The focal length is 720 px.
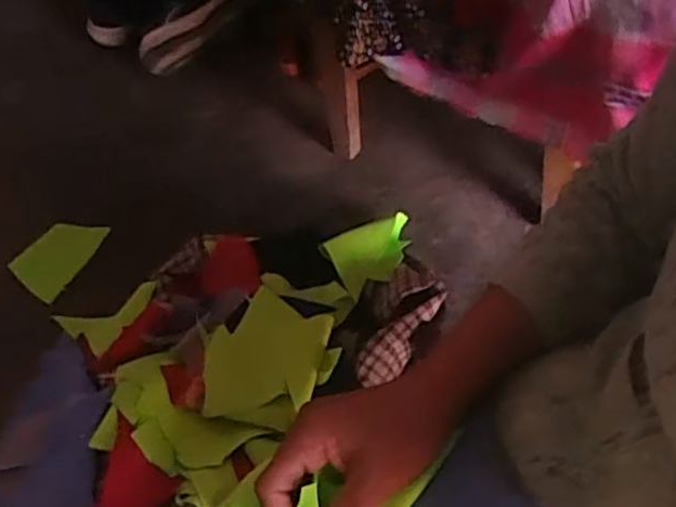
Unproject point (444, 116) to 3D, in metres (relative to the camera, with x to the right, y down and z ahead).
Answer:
(0.178, -0.228, 1.186)

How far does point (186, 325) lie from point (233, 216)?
34.9 centimetres

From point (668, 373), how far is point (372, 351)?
0.56m

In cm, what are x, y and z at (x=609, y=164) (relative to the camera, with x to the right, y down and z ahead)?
(17.1, -5.6, 44.5)

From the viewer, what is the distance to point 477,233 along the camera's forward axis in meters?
1.07

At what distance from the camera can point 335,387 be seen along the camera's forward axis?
33.74 inches

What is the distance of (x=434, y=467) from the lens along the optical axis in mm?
404

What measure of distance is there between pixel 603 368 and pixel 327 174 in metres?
0.82

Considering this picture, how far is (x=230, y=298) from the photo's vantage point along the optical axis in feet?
3.14

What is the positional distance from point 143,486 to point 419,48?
0.60 metres

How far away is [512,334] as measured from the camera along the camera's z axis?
42.7 centimetres

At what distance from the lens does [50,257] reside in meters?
1.19

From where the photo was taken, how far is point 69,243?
1.19 meters

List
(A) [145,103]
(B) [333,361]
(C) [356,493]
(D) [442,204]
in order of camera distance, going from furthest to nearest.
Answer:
(A) [145,103]
(D) [442,204]
(B) [333,361]
(C) [356,493]

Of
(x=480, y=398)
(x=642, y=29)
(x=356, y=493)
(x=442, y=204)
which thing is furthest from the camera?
(x=442, y=204)

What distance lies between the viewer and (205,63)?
146.5 centimetres

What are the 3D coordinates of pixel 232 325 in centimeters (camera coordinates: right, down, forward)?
(-13.3, 9.1, 91.3)

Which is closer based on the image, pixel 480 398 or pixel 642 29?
pixel 480 398

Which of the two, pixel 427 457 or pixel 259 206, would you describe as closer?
pixel 427 457

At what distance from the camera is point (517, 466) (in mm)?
390

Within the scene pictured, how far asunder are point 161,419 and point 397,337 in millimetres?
290

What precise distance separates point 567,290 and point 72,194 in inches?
56.57

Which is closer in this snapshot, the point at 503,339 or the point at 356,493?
the point at 356,493
